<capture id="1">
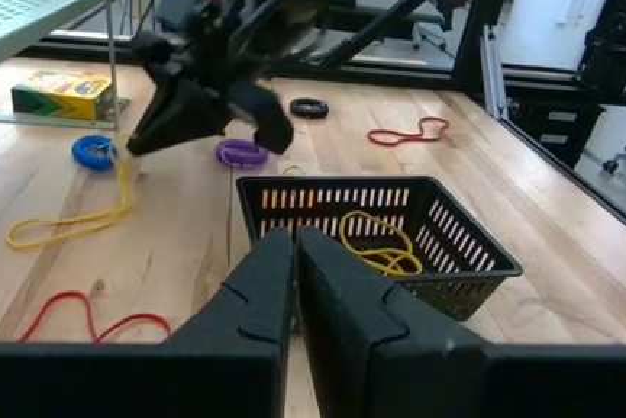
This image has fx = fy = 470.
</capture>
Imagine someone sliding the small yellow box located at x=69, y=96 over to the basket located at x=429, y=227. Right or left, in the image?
right
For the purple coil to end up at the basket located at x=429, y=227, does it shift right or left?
right
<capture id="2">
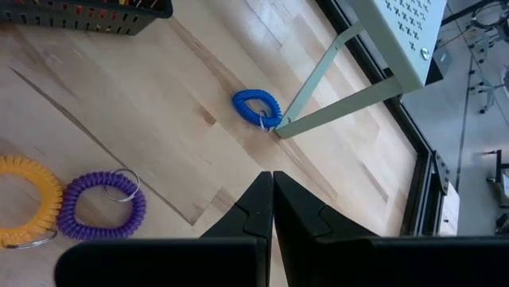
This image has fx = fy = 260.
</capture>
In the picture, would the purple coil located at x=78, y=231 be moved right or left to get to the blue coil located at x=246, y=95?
right
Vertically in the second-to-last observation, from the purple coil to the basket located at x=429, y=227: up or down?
down
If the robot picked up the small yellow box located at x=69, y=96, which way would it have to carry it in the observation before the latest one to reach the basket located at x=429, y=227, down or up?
down
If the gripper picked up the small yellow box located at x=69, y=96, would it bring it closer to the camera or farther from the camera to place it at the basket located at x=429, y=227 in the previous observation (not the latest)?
closer
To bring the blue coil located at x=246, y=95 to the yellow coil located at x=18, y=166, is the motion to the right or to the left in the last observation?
left
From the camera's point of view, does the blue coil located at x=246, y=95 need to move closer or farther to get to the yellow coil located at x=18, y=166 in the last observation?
closer
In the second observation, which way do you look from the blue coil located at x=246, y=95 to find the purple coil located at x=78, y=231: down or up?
down
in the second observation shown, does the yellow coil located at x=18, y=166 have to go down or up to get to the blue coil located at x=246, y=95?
up
